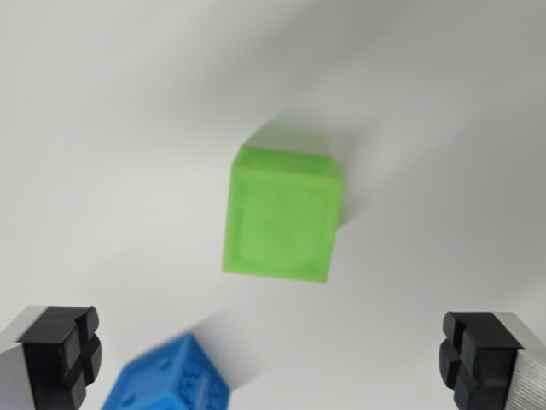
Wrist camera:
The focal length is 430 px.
<question>Given the location of the small blue plastic cube at column 173, row 377, what camera-frame translation (left/right, up/down, forward/back) would bring the small bright green plastic cube at column 285, row 194 to it? In meters, please.</question>
<answer>left by 0.063 metres, down by 0.102 metres and forward by 0.044 metres</answer>
<question>Would a finger opening of 0.022 metres be too small for the small bright green plastic cube at column 285, row 194? Yes or no?</question>
<answer>yes</answer>
